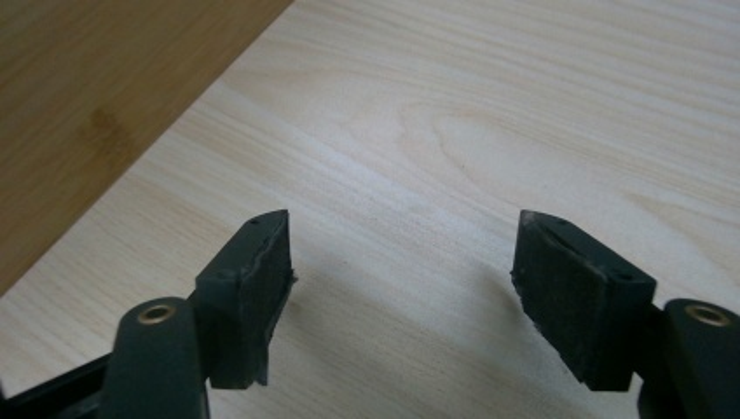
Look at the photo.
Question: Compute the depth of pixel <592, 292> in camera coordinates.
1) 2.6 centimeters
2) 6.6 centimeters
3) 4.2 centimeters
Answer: 2) 6.6 centimeters

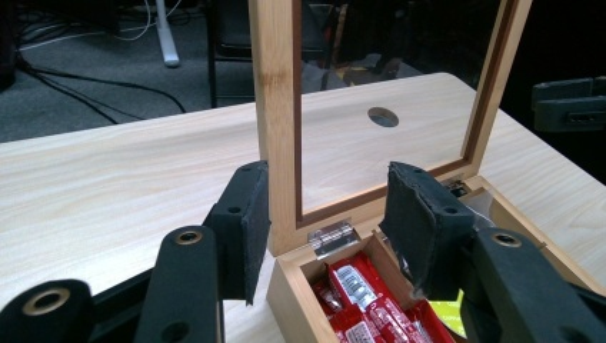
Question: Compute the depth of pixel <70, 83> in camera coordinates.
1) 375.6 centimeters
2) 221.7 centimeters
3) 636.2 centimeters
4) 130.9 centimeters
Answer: 4) 130.9 centimeters

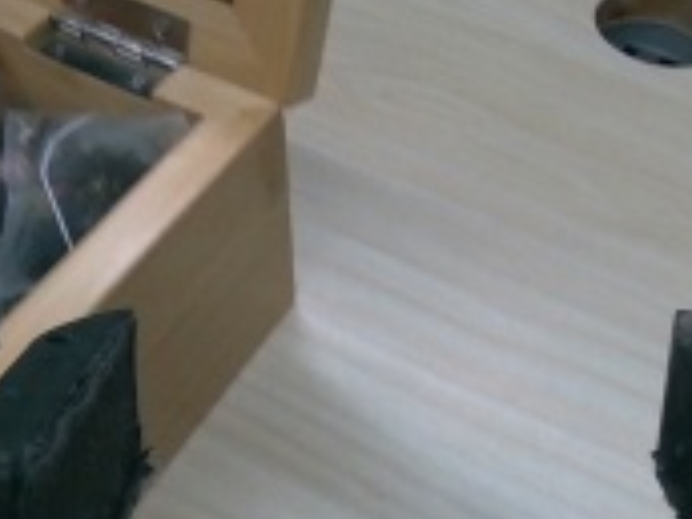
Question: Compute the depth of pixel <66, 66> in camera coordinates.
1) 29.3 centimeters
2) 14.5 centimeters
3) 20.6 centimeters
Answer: 3) 20.6 centimeters

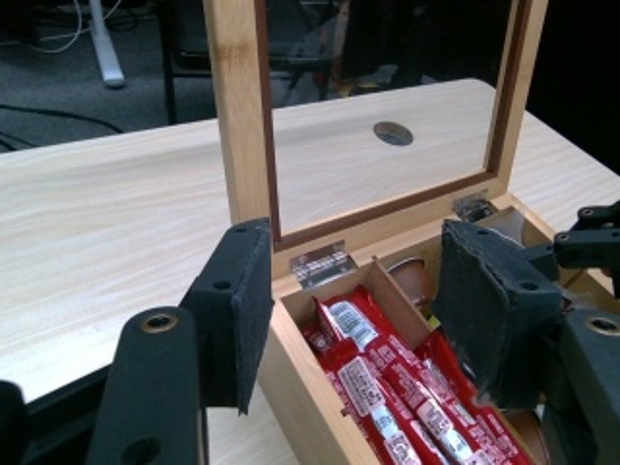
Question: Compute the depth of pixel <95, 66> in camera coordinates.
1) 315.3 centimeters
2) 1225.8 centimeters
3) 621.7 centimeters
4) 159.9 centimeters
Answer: 4) 159.9 centimeters

